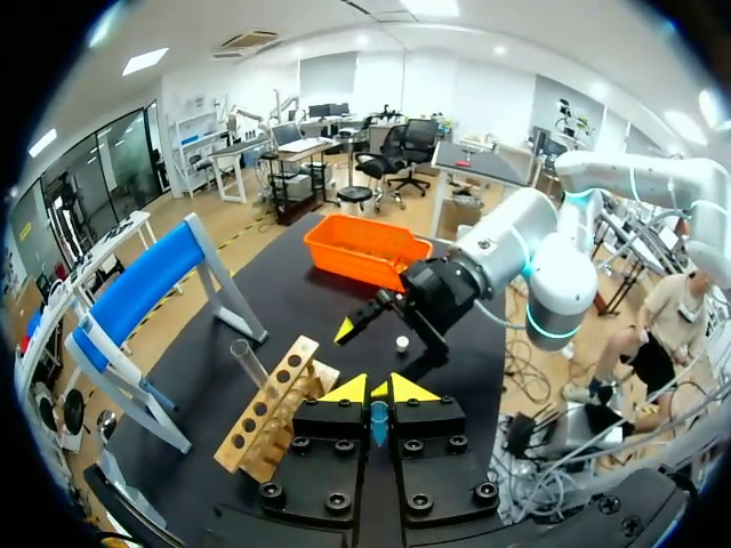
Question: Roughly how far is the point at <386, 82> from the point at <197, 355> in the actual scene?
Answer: 5.56 m

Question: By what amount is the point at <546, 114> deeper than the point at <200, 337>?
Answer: 2.52 m

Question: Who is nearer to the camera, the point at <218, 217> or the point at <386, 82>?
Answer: the point at <218, 217>

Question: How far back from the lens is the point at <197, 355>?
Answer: 0.40 m

